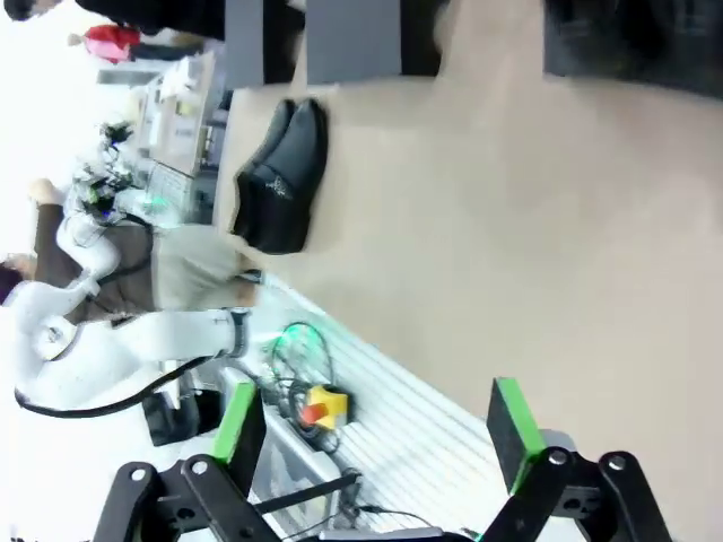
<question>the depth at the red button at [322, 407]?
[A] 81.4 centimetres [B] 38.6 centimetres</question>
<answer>A</answer>
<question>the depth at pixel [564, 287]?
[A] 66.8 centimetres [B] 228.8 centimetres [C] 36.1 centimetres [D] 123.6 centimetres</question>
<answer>C</answer>
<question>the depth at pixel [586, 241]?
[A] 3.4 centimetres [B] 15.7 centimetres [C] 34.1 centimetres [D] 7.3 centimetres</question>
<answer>C</answer>
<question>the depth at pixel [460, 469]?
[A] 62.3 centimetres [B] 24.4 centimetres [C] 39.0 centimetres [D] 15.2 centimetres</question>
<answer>A</answer>
